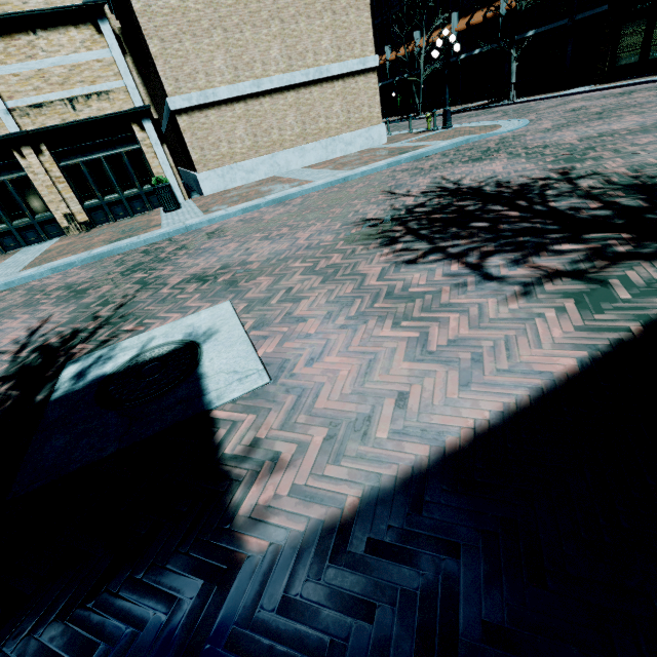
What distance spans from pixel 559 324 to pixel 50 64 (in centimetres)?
1610

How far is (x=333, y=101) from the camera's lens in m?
14.8

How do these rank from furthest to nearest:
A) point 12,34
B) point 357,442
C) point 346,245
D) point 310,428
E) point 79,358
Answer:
point 12,34
point 346,245
point 79,358
point 310,428
point 357,442

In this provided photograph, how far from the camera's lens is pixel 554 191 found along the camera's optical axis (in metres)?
5.46

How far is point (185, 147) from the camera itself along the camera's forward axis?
14273 mm

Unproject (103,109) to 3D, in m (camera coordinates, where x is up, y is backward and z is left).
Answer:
(7.81, -11.70, 8.03)

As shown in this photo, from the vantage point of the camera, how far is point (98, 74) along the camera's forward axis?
11281 mm

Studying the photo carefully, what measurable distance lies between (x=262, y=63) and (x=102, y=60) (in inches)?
221

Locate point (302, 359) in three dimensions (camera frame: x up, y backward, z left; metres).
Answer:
(-0.29, -3.04, 0.24)

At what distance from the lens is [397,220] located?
5.95 meters

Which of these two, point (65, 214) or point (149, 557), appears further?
point (65, 214)

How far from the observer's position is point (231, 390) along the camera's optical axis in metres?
2.87

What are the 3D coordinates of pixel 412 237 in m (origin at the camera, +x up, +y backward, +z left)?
(1.40, -5.07, -1.29)

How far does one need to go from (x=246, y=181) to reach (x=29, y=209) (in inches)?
319

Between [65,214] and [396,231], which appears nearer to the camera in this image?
[396,231]

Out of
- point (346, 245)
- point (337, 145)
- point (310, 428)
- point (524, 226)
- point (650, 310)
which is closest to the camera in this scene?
point (310, 428)

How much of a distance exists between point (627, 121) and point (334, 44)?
446 inches

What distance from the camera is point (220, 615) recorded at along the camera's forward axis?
1528 millimetres

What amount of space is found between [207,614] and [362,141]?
18.0 metres

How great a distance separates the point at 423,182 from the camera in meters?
8.05

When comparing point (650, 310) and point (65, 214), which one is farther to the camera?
point (65, 214)

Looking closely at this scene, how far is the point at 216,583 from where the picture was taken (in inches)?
64.5

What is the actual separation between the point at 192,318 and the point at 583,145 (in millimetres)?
9505
